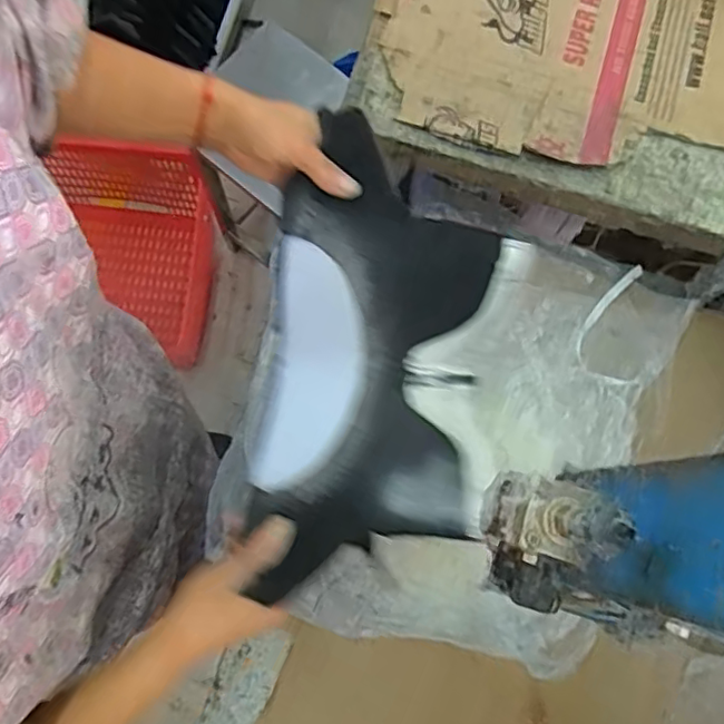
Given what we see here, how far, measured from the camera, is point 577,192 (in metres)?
0.664

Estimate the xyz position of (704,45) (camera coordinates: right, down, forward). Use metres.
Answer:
(0.370, -0.342, 0.708)

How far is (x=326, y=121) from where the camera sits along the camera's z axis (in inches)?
18.40

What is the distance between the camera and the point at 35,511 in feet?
0.990

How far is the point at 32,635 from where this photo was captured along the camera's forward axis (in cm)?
32.9

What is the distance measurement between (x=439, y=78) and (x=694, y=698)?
64.3 cm

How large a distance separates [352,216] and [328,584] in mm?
367

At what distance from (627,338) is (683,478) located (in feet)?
1.654

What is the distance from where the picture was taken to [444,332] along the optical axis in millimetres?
513

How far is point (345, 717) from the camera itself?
63.6 centimetres

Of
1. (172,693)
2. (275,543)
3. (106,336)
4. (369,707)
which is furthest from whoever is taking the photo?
(172,693)

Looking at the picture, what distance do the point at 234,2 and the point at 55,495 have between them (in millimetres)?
1317

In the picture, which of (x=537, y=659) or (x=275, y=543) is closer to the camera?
(x=275, y=543)

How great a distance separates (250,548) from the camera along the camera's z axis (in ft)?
1.502

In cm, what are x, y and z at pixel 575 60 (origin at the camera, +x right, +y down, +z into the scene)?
(22.6, -31.9, 69.3)

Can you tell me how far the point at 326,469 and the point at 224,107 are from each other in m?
0.269

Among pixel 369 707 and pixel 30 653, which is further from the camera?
pixel 369 707

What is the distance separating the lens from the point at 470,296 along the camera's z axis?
50.7cm

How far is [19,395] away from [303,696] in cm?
48.6

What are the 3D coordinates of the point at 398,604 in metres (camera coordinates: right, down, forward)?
(0.036, 0.240, 0.648)

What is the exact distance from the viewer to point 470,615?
2.134ft

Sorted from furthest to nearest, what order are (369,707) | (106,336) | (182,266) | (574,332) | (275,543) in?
(182,266)
(574,332)
(369,707)
(275,543)
(106,336)
